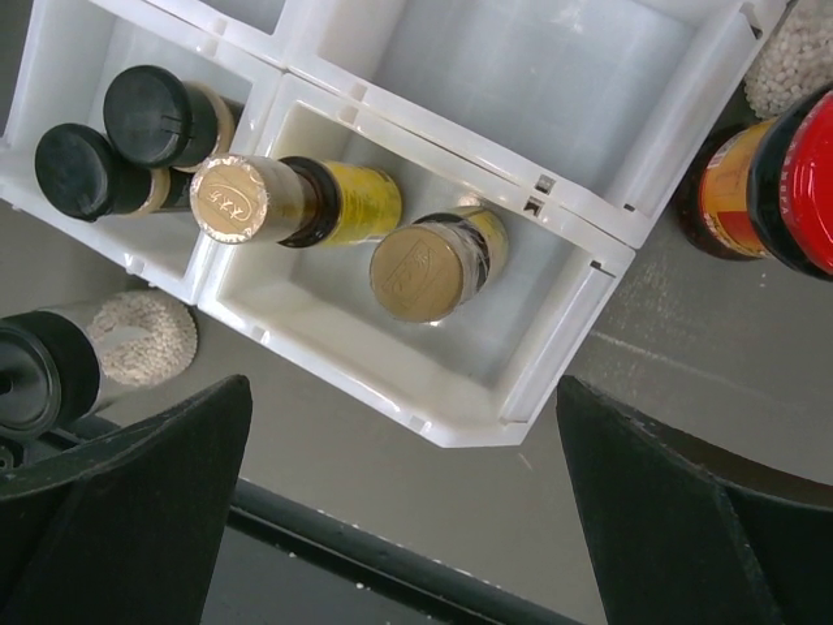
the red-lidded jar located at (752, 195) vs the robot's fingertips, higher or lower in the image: higher
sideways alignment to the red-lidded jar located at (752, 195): right: 0.12 m
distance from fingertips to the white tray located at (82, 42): 0.31 m
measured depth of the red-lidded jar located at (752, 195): 0.17 m
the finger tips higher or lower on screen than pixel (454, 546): higher
